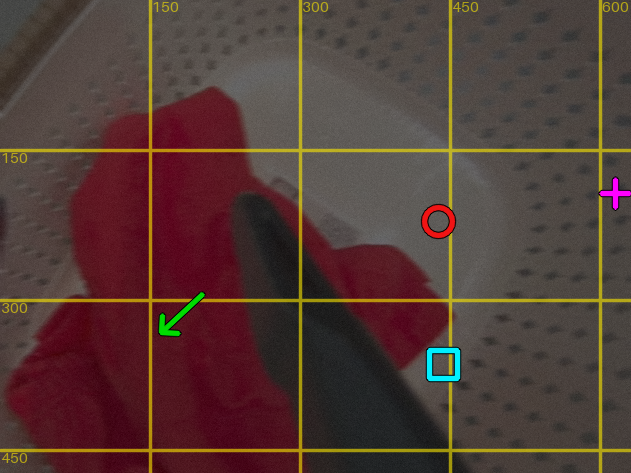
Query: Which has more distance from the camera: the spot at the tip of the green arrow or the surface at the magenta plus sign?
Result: Looks like the surface at the magenta plus sign.
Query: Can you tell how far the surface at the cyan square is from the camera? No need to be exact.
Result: Depth: 32 cm.
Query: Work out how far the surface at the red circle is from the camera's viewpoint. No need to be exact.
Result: That's 34 cm.
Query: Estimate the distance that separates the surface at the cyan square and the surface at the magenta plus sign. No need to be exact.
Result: It comes to 11 cm.
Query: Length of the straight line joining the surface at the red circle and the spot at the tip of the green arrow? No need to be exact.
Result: About 17 cm apart.
